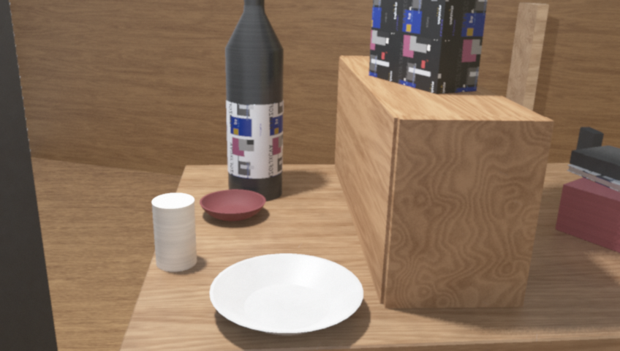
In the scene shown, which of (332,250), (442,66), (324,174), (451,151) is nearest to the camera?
(451,151)

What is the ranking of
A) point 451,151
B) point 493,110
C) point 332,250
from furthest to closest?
point 332,250 → point 493,110 → point 451,151

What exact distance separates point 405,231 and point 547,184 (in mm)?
537

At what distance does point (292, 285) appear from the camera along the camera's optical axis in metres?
0.635

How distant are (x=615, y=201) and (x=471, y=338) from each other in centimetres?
32.7

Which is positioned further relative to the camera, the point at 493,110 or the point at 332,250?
the point at 332,250

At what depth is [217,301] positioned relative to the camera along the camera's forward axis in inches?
22.28

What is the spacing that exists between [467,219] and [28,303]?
2.705ft

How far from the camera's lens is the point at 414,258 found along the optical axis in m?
0.586

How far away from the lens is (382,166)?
23.80 inches

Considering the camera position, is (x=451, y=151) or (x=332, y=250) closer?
(x=451, y=151)

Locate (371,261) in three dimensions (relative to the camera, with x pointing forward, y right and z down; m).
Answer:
(0.664, 0.073, 0.101)

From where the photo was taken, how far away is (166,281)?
644 millimetres

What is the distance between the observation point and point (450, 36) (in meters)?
0.653

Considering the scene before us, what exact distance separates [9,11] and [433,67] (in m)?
0.723

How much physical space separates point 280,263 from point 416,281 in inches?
6.26

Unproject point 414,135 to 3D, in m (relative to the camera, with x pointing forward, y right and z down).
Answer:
(0.543, 0.100, -0.038)

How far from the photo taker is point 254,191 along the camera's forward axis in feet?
2.879

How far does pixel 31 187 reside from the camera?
3.387ft

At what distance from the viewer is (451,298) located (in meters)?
0.604

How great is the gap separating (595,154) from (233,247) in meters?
0.540

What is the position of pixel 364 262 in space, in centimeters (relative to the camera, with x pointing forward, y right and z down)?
(70.2, 6.8, 10.8)
